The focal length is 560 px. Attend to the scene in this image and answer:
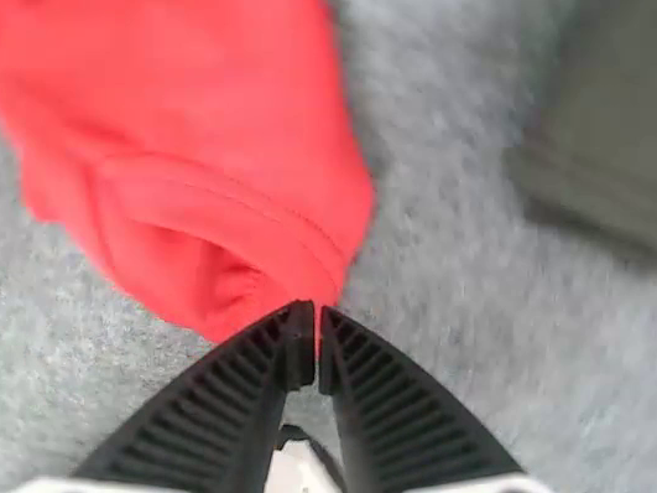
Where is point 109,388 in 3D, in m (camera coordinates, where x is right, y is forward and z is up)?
(-0.100, 0.265, -0.065)

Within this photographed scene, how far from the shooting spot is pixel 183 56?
0.19m

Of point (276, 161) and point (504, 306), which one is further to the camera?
point (504, 306)

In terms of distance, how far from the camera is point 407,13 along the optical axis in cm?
20.6

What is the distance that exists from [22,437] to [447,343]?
0.20m

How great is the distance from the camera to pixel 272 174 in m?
0.20

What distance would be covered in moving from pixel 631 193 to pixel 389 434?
0.516 feet

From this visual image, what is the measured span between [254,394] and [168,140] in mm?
125

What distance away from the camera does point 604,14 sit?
18.6cm

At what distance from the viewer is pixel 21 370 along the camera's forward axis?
0.26 meters

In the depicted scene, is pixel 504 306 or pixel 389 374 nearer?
pixel 389 374

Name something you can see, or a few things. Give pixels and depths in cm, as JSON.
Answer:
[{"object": "red shirt", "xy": [183, 115], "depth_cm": 19.7}]

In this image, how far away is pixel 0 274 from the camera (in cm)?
24.7

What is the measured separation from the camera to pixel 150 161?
0.20m

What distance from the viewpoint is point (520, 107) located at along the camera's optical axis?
217 mm

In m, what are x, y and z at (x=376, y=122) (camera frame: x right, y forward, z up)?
(0.019, 0.221, 0.050)

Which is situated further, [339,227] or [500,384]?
[500,384]

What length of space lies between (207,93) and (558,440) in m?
0.23
